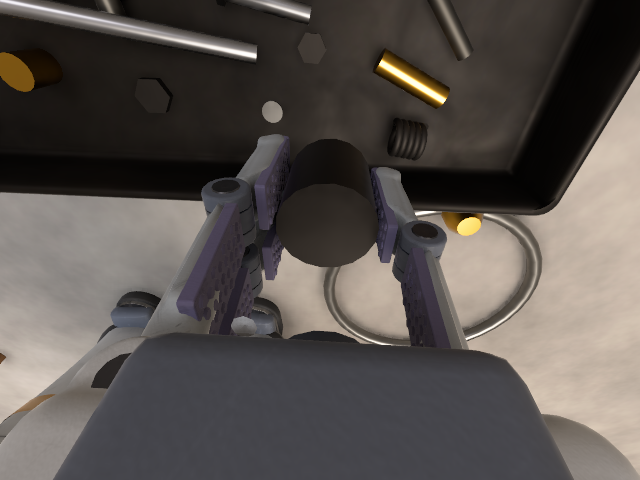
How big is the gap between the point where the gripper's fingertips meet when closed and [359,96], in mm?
160

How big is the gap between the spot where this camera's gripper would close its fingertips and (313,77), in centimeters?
16.0

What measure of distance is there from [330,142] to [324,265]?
0.183 ft

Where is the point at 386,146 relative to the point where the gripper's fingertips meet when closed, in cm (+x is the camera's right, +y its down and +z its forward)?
(5.8, -7.0, 14.4)

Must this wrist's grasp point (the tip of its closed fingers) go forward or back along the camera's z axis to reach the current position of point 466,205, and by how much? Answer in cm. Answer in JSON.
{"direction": "forward", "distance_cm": 11.2}

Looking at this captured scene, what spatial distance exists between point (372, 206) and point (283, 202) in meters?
0.03

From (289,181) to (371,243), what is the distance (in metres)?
0.04

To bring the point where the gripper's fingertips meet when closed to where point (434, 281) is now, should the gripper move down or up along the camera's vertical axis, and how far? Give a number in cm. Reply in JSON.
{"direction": "down", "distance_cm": 2.9}

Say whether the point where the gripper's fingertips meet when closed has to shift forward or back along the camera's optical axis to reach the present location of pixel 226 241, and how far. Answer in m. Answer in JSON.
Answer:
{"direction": "back", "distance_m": 0.055}

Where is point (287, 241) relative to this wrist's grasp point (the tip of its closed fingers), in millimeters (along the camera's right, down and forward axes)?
(-17, 18, -12)

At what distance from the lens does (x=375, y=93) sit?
0.25 metres

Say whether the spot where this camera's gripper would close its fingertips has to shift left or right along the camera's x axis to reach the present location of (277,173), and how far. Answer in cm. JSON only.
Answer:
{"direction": "left", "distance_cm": 2.0}

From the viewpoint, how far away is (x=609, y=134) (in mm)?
271

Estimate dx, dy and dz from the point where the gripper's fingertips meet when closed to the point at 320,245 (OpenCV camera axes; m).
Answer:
(-0.004, 0.020, -0.012)

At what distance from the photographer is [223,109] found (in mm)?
260

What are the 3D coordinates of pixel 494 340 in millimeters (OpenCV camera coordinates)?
(279, 161, 473)

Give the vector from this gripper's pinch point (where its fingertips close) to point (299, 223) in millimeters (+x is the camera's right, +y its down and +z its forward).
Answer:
(-12, 11, -18)

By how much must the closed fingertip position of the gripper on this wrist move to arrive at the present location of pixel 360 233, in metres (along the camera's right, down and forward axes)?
(0.012, 0.015, -0.017)

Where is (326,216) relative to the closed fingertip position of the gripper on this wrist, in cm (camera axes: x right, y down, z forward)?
(-0.2, 0.8, -2.1)

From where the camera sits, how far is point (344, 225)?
0.11 m
